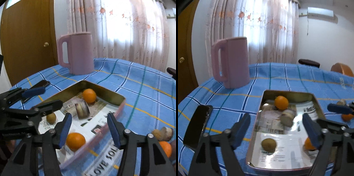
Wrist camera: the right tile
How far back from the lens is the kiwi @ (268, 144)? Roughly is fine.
12 centimeters
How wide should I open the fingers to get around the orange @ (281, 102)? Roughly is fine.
4 centimeters
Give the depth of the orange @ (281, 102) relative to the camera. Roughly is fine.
21 centimeters
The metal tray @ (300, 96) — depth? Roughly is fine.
24 centimeters
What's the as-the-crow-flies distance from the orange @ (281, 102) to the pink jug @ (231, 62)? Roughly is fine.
24 centimeters
